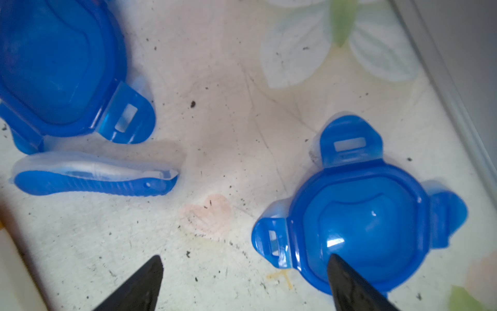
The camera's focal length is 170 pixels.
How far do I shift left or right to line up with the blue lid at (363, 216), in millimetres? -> right: 72 millimetres
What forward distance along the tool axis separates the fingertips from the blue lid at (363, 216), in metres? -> about 0.019 metres
